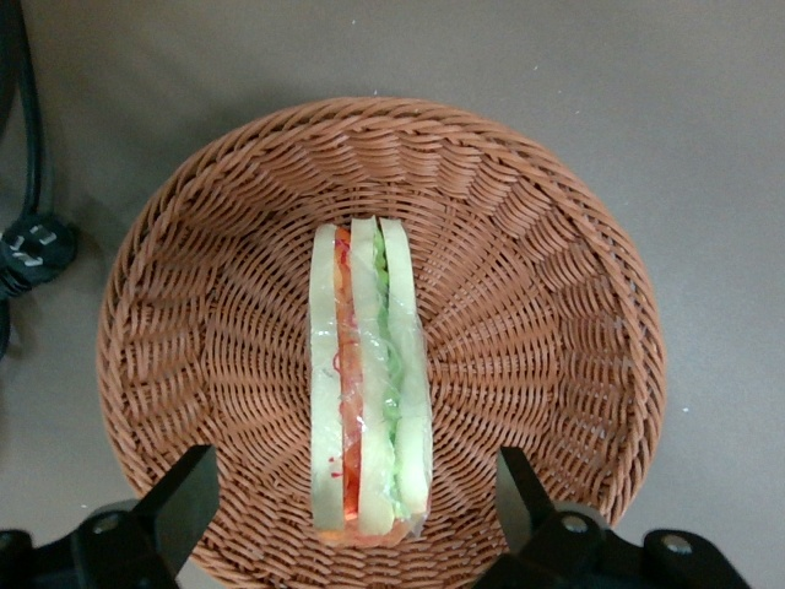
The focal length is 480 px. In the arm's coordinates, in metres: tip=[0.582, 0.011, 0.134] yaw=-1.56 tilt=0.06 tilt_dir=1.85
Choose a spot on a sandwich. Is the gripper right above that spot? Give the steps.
Sandwich: pixel (369, 373)
Where the gripper would land: (368, 421)
Gap right in the image ≈ -0.001 m
Gap up in the image ≈ 0.014 m
Image right, in the arm's axes = (cos(yaw), sin(yaw)) = (cos(-1.56), sin(-1.56)) = (0.011, -1.000)
Image up, in the arm's axes = (-sin(yaw), cos(yaw)) = (1.000, 0.011)
Move = gap right · image right + gap up · image up = -0.001 · (0.011, -1.000) + 0.014 · (1.000, 0.011) = (0.014, 0.001) m
Goal = tip + move = (0.582, 0.011) + (0.014, 0.001) = (0.596, 0.012) m
Distance to move = √(0.014² + 0.001²) = 0.014 m
Lined up (within 0.02 m)? 0.014 < 0.02, so yes
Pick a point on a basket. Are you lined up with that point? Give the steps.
Basket: pixel (222, 342)
Where the gripper would land: (368, 421)
Gap right in the image ≈ -0.100 m
Gap up in the image ≈ 0.004 m
Image right, in the arm's axes = (cos(yaw), sin(yaw)) = (cos(-1.56), sin(-1.56)) = (0.011, -1.000)
Image up, in the arm's axes = (-sin(yaw), cos(yaw)) = (1.000, 0.011)
Move = gap right · image right + gap up · image up = -0.100 · (0.011, -1.000) + 0.004 · (1.000, 0.011) = (0.003, 0.100) m
Goal = tip + move = (0.582, 0.011) + (0.003, 0.100) = (0.585, 0.111) m
Distance to move = √(0.003² + 0.100²) = 0.100 m
Lined up (within 0.02 m)? 0.100 ≥ 0.02, so no
